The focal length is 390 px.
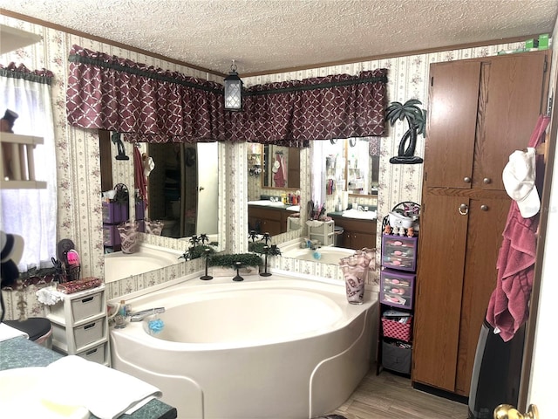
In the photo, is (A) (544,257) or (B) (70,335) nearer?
(A) (544,257)

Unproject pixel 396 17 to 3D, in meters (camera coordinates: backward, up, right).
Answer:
(-2.20, 1.07, 0.66)

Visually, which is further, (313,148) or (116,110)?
(313,148)

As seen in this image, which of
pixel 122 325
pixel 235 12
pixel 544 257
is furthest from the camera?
pixel 122 325

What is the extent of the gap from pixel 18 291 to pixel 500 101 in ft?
9.87

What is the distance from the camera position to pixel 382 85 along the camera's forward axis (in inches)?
116

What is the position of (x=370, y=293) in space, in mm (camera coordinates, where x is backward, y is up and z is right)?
(-3131, -672, 734)

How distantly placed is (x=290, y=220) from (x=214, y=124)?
3.57ft

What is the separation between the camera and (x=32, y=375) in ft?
4.03

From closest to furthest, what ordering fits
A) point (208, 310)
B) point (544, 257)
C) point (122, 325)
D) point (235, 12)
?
point (544, 257) < point (235, 12) < point (122, 325) < point (208, 310)

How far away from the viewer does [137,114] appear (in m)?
2.79

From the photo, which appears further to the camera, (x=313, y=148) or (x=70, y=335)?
(x=313, y=148)

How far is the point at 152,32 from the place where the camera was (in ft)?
8.14

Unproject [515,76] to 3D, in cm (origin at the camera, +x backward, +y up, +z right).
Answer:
(-226, 77, 136)

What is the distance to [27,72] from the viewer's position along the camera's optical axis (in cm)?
220

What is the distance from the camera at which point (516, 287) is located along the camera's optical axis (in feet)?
5.34

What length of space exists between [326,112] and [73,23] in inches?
72.6

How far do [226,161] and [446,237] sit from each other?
211 cm

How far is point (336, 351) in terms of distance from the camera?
2.54 meters

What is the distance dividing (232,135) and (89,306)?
193 cm

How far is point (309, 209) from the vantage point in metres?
3.45

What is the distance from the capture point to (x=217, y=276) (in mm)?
3561

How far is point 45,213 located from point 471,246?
2.57m
